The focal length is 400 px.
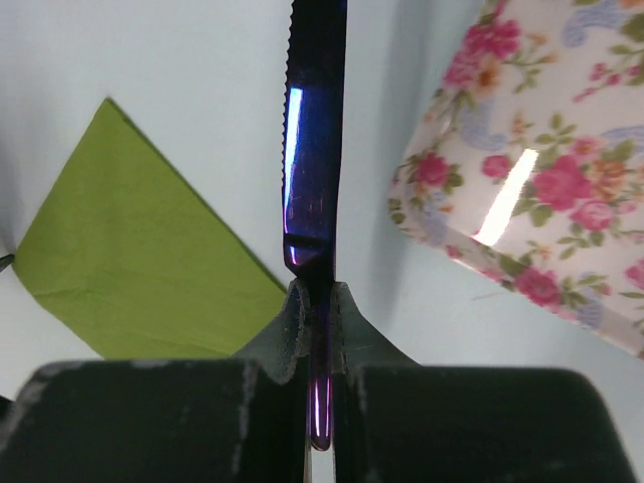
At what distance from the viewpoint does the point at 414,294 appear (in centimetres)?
23.3

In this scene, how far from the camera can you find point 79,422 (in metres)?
0.03

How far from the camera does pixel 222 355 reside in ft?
0.99

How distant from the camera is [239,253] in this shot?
0.26 metres

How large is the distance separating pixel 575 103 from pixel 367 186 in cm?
10.2

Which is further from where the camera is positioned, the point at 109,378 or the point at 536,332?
the point at 536,332

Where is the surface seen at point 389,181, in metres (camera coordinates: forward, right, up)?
(0.212, 0.034, 0.034)

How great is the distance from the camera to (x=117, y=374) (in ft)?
0.11

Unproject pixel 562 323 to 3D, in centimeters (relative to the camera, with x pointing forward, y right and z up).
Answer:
(21.3, 12.9, -4.3)

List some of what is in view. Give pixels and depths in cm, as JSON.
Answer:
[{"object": "blue-purple serrated knife", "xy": [312, 151], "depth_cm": 12.5}]

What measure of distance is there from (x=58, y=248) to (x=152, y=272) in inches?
3.47

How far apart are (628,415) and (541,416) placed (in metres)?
0.26

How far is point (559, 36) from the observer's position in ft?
0.53

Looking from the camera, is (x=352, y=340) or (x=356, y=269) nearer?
(x=352, y=340)

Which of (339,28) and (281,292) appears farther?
(281,292)

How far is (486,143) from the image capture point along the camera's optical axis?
0.614ft

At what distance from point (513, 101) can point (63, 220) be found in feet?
1.03

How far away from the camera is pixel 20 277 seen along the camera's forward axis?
0.34 m
